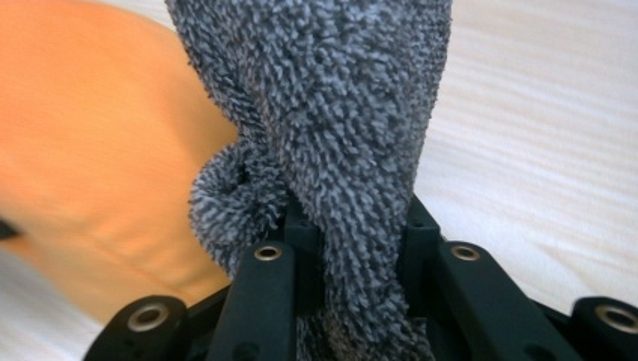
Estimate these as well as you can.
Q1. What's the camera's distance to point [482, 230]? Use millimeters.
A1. Maybe 179 millimeters.

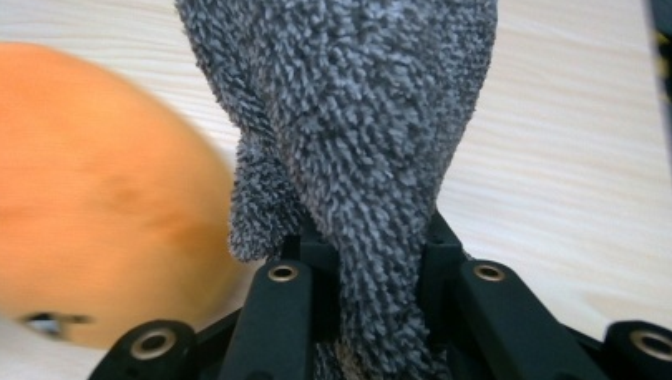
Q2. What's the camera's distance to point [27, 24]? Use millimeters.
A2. Maybe 334 millimeters.

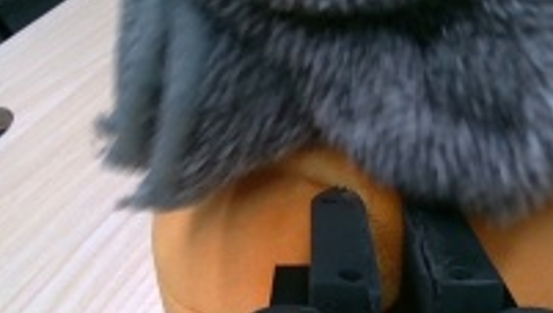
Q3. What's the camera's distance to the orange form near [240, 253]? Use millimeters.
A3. Maybe 117 millimeters.

